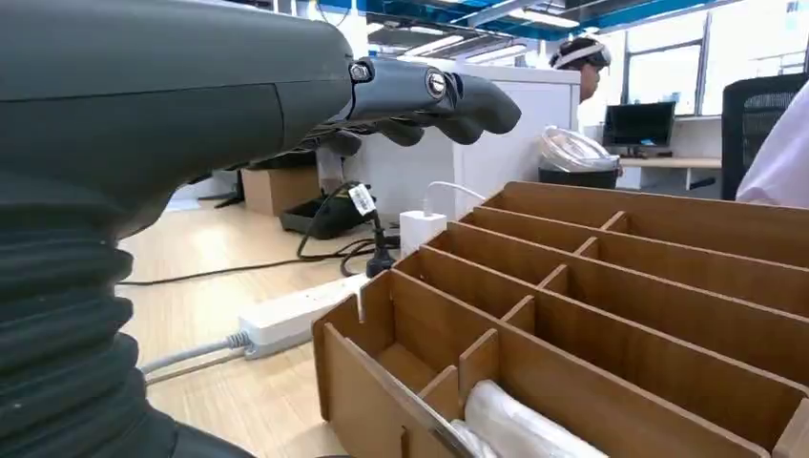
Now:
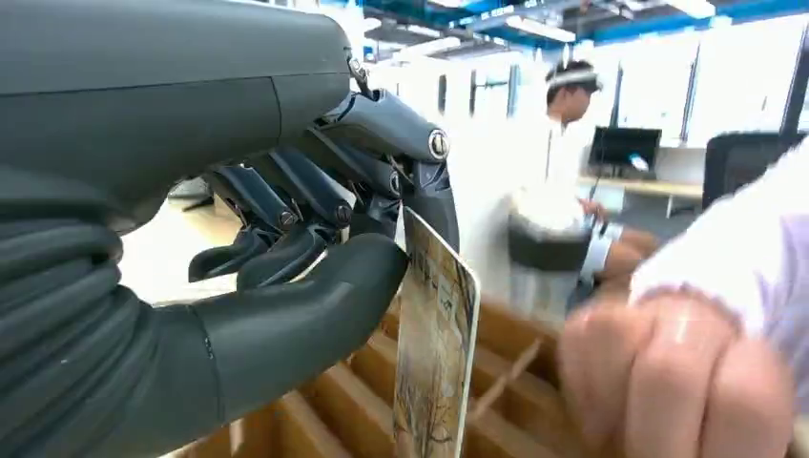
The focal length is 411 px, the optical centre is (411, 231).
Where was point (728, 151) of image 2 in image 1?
[745, 100]
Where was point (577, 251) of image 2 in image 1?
[607, 181]
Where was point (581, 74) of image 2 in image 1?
[586, 49]
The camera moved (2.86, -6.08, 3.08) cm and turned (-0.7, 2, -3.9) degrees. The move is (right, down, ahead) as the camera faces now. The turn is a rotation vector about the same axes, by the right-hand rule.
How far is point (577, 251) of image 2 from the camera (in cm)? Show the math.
Same point in image 1: (607, 181)
Lens distortion: small
Corrected for the turn = (607, 181) rotated by (0.7, -2, 3.9) degrees = (593, 190)
Disparity in y = 190 - 251 = -61 px
Pixels from centre = 190 - 231 = -41 px
Depth = (focal length * move down - pixels from centre * move ahead) / disparity = (411 * (-6.08) - (-41) * 3.08) / (-61) = (-2498.88 - (-126.28)) / (-61) = -2372.6 / (-61) = 38.9 cm
